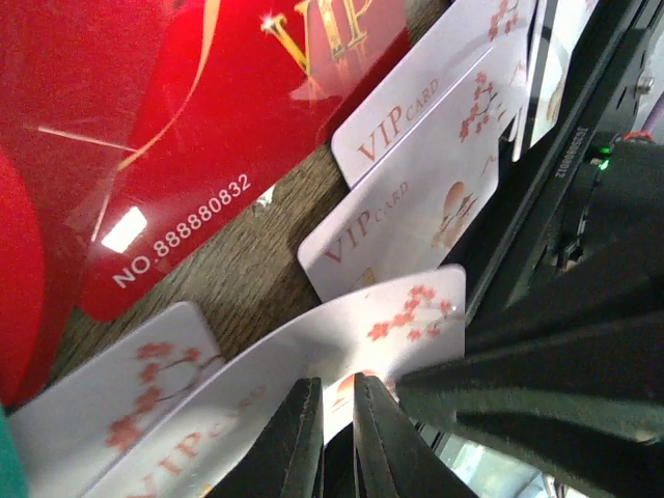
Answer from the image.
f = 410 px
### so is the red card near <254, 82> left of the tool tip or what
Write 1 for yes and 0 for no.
1

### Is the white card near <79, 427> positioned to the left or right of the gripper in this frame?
Left

